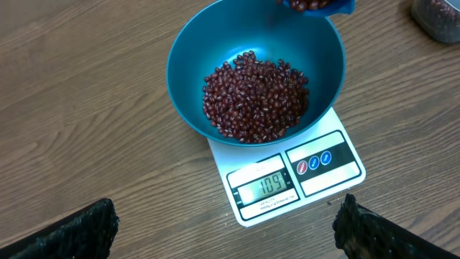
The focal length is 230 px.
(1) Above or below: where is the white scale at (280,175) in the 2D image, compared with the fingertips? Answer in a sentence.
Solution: In the 2D image, the white scale at (280,175) is above the fingertips.
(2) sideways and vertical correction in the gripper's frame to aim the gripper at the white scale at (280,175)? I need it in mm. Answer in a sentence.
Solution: The in-plane displacement from the gripper axis to the white scale at (280,175) amounts to 57 millimeters to the right and 90 millimeters down.
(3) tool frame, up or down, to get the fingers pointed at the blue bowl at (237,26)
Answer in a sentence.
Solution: In the end effector's frame, the vertical direction toward the blue bowl at (237,26) is up.
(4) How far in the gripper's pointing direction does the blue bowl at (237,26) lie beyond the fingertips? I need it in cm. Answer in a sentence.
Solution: Measured along the approach axis, the fingertips are short of the blue bowl at (237,26) by 23.0 centimeters.
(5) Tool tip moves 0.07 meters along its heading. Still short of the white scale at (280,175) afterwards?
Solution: yep
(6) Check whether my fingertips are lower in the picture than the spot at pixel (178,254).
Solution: Nope.
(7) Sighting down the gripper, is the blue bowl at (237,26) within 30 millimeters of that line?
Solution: nope
